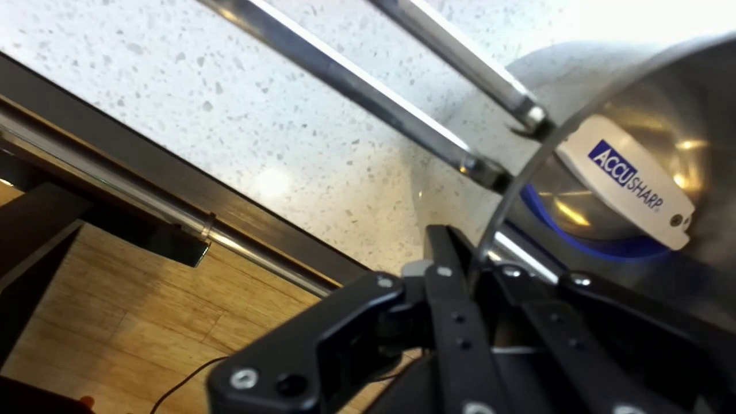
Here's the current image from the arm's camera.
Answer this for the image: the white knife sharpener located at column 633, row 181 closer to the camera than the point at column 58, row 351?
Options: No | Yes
Yes
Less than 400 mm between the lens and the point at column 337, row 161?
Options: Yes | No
Yes
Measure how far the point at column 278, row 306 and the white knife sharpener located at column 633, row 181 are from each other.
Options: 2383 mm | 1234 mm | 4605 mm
1234 mm
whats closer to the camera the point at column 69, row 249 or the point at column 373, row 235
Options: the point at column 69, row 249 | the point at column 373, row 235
the point at column 373, row 235
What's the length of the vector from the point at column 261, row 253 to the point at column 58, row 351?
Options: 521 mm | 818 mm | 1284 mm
1284 mm
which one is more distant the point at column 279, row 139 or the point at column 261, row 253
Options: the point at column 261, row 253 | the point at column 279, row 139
the point at column 261, row 253
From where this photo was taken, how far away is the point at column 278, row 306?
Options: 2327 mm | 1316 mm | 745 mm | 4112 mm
1316 mm
